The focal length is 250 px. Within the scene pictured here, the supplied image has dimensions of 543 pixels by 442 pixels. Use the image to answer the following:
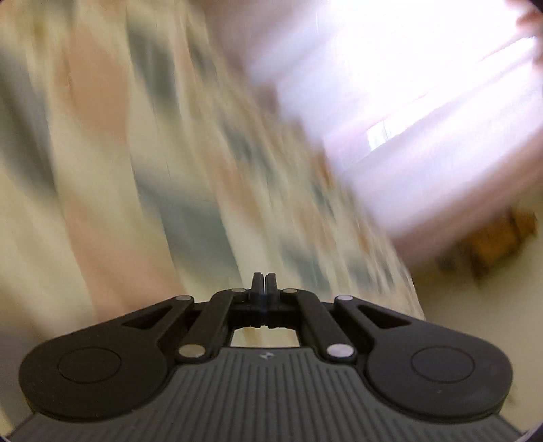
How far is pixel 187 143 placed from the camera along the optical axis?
35.3 cm

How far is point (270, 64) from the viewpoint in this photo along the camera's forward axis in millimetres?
1179

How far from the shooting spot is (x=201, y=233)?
301mm

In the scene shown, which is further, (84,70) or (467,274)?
(467,274)

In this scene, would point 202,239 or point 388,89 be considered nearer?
point 202,239

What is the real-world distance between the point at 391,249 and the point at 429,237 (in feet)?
2.743

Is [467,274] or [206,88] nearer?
[206,88]

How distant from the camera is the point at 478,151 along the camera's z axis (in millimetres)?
1152

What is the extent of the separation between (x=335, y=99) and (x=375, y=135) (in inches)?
12.04

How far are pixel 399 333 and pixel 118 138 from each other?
1.021 feet

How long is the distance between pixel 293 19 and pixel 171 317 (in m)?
1.411

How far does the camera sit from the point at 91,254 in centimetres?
17.5

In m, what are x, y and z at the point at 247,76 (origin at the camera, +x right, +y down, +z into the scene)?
(-0.112, -0.769, 1.238)

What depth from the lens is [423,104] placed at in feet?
3.634

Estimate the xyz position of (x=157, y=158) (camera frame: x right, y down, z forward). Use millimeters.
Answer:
(-142, -73, 295)

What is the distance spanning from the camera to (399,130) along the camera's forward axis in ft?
4.057

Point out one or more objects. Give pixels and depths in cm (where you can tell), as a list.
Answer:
- bright curtained window [424, 85]
- quilt [136, 170]: 25.9 cm

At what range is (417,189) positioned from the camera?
1424 millimetres
